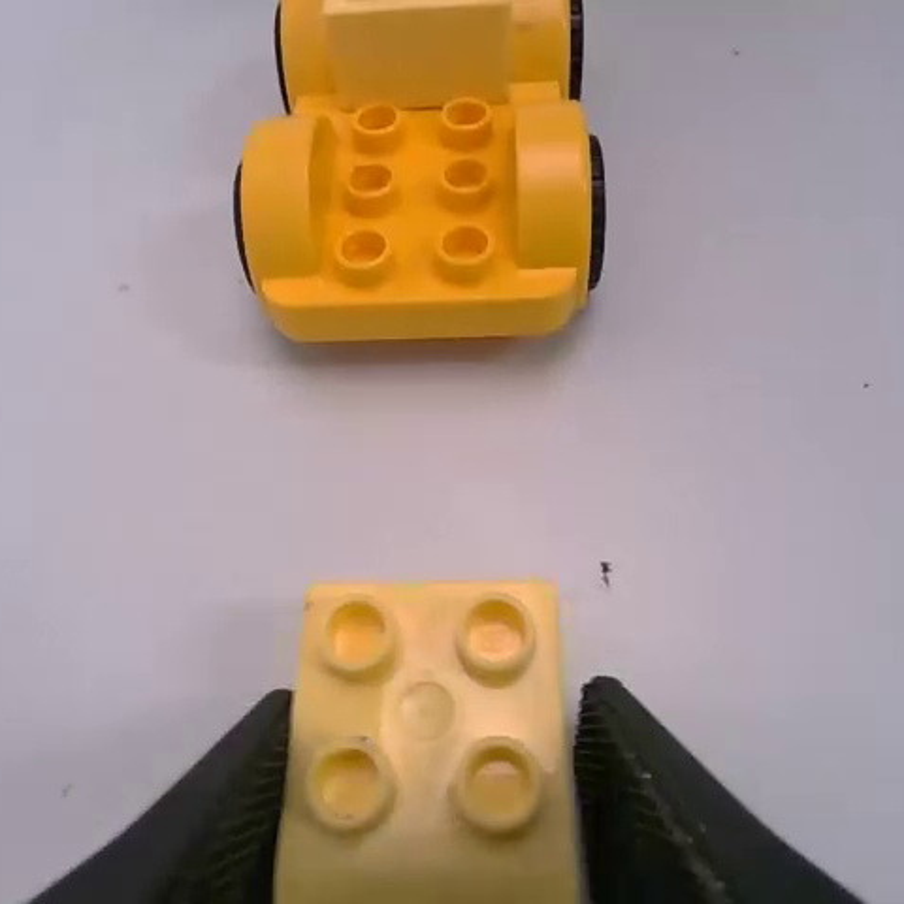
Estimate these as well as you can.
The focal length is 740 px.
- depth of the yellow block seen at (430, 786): 8.0 cm
